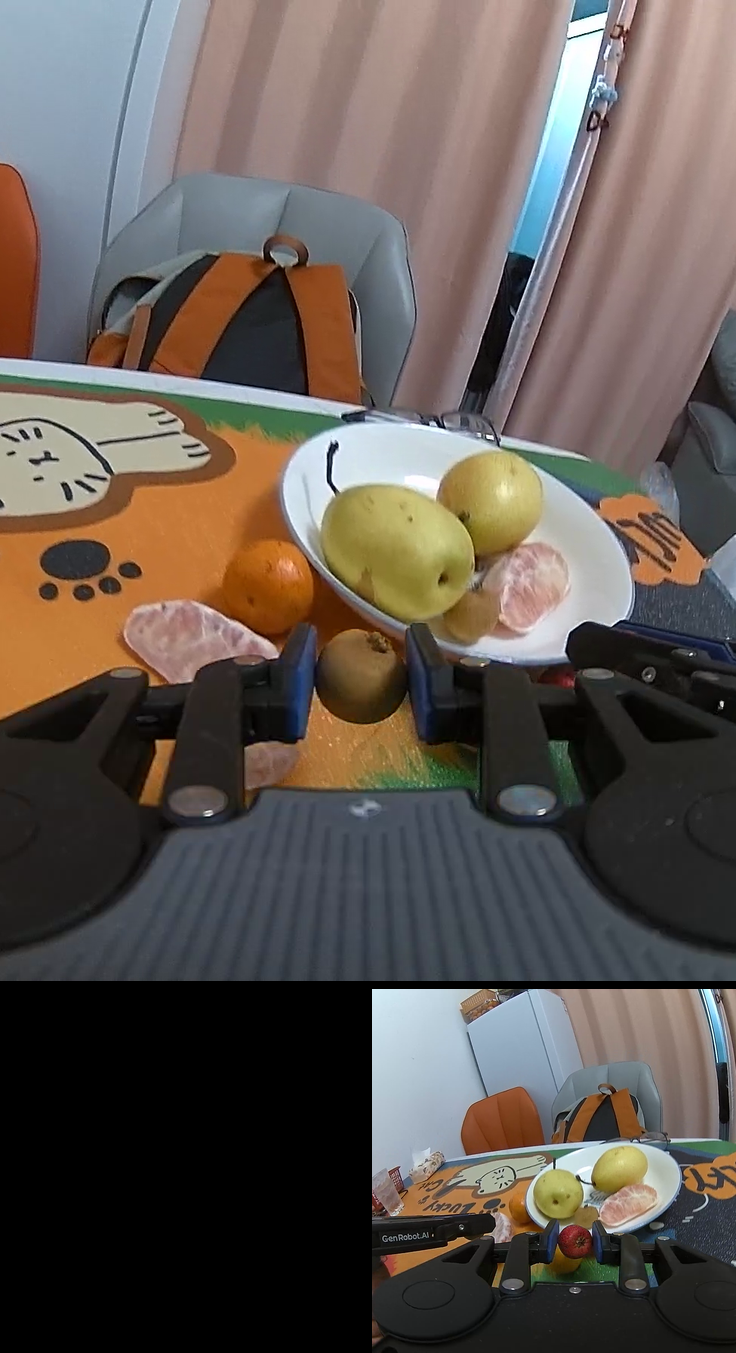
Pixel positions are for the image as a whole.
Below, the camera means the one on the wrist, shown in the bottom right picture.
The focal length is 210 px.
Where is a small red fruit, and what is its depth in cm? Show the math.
Position in the image: (575, 1241)
Endpoints: (574, 1224), (574, 1259)
Apparent size = 1259 - 1224 = 35 px
Actual size ≈ 2.2 cm
Depth = focal length * actual size / apparent size = 210 * 2.2 / 35 = 13.2 cm
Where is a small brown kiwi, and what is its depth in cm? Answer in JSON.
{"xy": [587, 1214], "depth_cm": 23.5}
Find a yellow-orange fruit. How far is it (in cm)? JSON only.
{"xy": [566, 1264], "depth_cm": 19.1}
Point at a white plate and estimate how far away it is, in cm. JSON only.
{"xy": [667, 1168], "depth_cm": 26.0}
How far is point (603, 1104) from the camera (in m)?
0.716
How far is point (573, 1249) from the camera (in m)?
0.120
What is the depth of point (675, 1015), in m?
0.938
